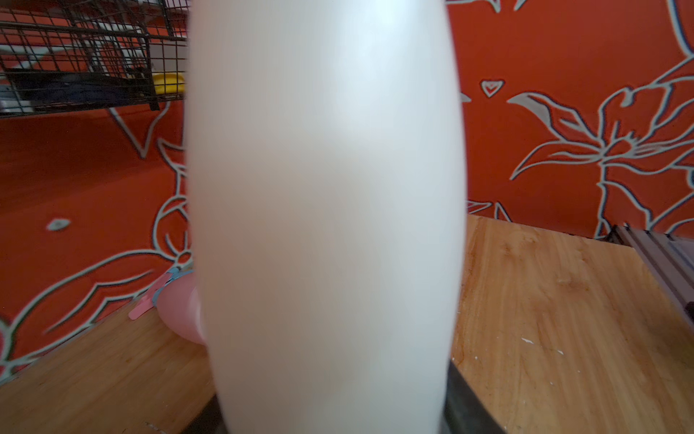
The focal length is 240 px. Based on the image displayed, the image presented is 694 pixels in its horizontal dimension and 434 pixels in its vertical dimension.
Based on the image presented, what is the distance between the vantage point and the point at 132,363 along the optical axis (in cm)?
29.0

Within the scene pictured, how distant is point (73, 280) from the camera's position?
0.336 m

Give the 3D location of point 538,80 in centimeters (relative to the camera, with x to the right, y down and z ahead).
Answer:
(36.9, -23.9, 48.0)

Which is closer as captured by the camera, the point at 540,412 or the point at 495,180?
the point at 540,412

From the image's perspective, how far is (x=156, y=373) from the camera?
28.0 centimetres

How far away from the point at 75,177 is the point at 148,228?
0.111m

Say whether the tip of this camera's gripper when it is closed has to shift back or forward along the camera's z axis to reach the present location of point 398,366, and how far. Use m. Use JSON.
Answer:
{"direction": "back", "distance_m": 0.043}

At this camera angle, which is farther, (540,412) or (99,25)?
(99,25)

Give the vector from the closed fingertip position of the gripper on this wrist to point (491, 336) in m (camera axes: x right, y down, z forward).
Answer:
(0.176, 0.098, 0.211)

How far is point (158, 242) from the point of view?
1.384 ft

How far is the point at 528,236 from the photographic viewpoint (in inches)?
19.08

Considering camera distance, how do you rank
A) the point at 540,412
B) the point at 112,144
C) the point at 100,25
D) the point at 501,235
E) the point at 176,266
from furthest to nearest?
the point at 501,235 → the point at 176,266 → the point at 112,144 → the point at 100,25 → the point at 540,412

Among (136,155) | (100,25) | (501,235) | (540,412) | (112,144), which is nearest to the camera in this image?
(540,412)

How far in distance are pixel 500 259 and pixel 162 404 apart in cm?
50.4

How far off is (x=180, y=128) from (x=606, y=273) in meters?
0.742

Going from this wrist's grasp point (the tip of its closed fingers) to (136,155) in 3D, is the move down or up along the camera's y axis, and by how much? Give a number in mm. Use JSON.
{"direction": "up", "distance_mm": 129}

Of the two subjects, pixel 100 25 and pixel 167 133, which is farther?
pixel 167 133

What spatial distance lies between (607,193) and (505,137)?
223mm

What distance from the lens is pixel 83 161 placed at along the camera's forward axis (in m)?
0.326

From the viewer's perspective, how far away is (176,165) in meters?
0.426

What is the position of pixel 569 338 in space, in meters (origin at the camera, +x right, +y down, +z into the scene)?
(0.269, 0.149, 0.299)

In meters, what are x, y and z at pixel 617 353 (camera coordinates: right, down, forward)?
(0.310, 0.157, 0.282)

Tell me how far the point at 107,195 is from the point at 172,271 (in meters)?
0.143

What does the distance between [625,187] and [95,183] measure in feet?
2.996

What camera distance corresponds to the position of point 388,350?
0.052m

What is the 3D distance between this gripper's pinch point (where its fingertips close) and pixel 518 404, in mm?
260

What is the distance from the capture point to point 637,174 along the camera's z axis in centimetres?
46.4
